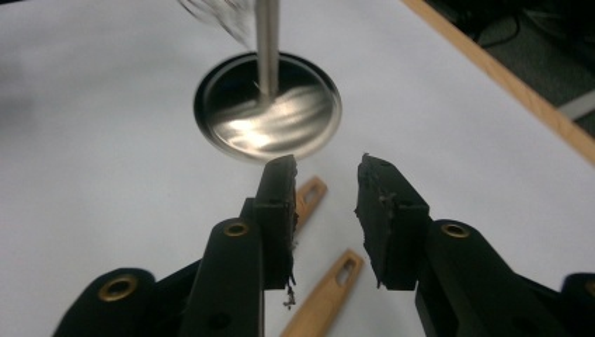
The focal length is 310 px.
spatial distance the spot at pixel (103, 134) to the spot at pixel (31, 94) (mm) = 89
the spot at pixel (86, 200) distance to camera (mm) = 244
the spot at pixel (103, 134)/the spot at pixel (512, 90) closer to camera = spot at pixel (103, 134)
depth reading for the spot at pixel (524, 103) (mm) = 365
range to the spot at pixel (284, 110) (mm) = 297
estimated depth of the spot at pixel (31, 94) (mm) = 290
depth to the spot at pixel (204, 128) (mm) = 284
straight-line distance the spot at pixel (524, 103) to the spot at pixel (86, 200) (mm) = 472
